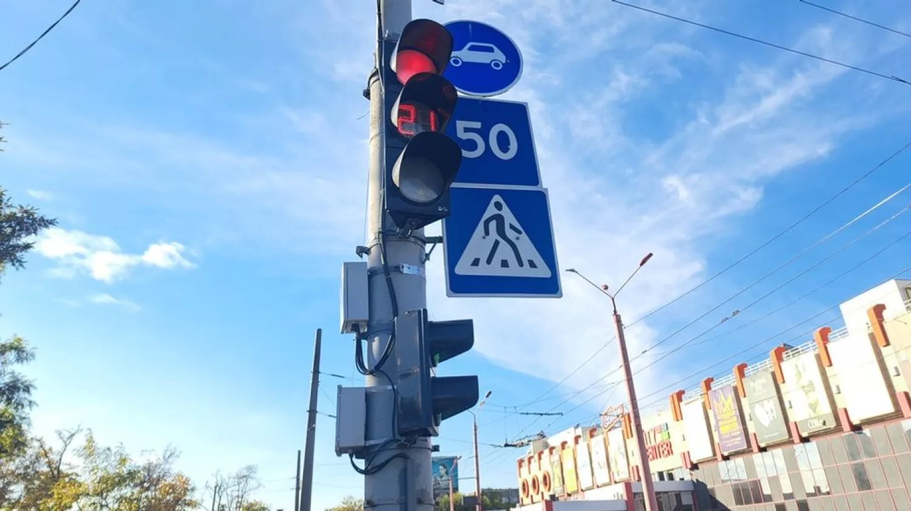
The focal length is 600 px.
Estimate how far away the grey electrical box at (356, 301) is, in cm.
297.9
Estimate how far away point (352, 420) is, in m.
2.650
